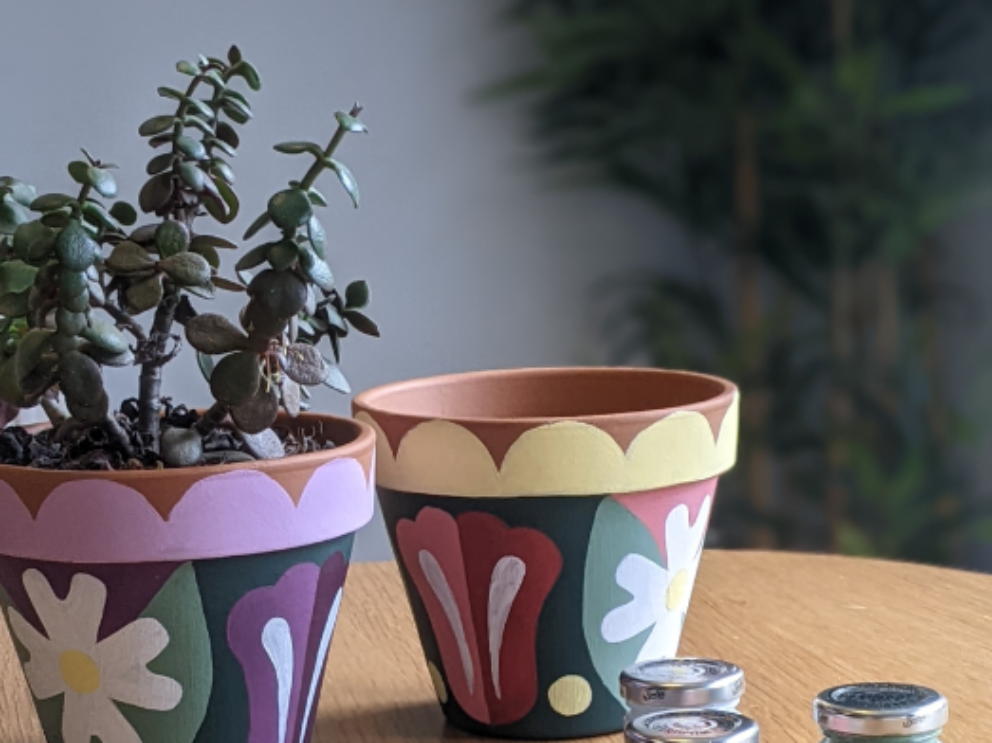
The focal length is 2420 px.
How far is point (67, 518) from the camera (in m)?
0.780
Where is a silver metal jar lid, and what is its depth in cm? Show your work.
Pixel: (881, 709)
Edge pixels: (814, 709), (947, 709)
Apparent size = 947 − 814 = 133 px
Real size ≈ 4.4 cm
Distance = focal length × real size / apparent size = 2420 × 4.4 / 133 = 80.1 cm
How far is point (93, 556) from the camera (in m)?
0.781
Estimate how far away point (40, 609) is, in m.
0.797
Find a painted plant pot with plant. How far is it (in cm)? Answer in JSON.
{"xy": [152, 486], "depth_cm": 77.5}
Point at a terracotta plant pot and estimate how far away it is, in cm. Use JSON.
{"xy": [173, 616], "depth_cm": 79.1}
